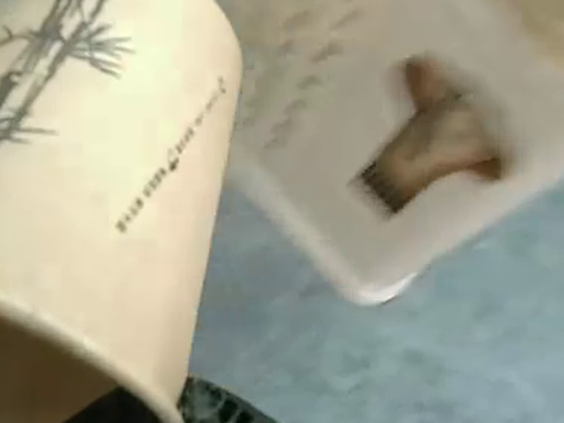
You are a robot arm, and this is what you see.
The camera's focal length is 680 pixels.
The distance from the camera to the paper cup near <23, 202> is 98 millimeters.
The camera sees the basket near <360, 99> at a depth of 235 millimeters.
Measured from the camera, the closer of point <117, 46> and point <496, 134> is point <117, 46>.
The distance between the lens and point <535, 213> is 364 millimeters.
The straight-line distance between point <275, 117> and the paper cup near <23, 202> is 184 millimeters.
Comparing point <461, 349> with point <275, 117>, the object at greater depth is point <461, 349>.
